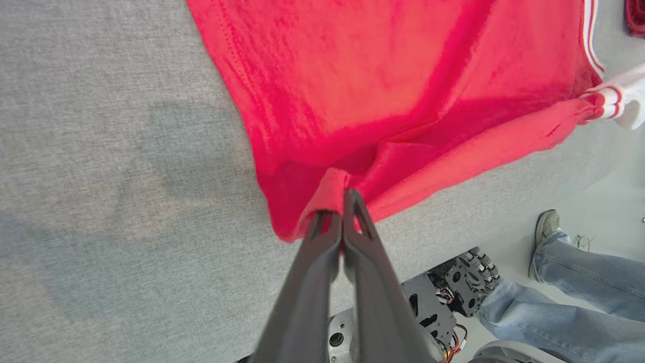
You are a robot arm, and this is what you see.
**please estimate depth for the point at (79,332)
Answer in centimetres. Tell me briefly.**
The camera is separated from the point at (79,332) by 16 cm.

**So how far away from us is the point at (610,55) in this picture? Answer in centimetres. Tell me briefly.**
From the lens, the point at (610,55) is about 35 cm away.

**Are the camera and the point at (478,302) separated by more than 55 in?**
nope

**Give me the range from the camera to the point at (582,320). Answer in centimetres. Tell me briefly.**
The depth of the point at (582,320) is 65 cm.

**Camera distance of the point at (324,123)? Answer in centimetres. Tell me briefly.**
The distance from the camera to the point at (324,123) is 19 cm.

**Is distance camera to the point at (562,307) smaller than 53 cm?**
nope

